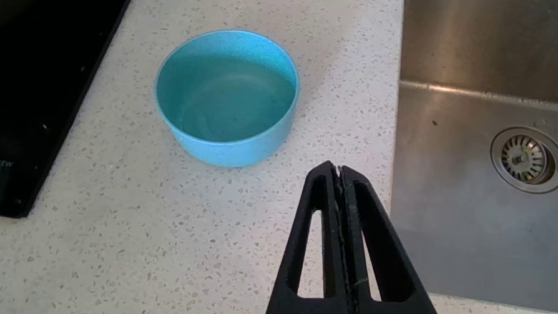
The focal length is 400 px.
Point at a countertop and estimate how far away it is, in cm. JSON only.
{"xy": [86, 269], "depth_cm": 32.3}
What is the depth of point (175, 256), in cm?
32.9
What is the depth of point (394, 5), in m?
0.452
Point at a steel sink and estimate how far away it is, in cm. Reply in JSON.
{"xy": [528, 157], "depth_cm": 53.6}
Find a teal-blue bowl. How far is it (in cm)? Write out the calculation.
Pixel: (226, 97)
Edge pixels: (210, 164), (239, 29)
Apparent span = sqrt((239 - 210)^2 + (164 - 29)^2) = 138 px
Actual span: about 12.1 cm
Distance from the camera = focal length * actual span / apparent span = 400 * 12.1 / 138 = 35.1 cm
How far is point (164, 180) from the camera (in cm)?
35.7
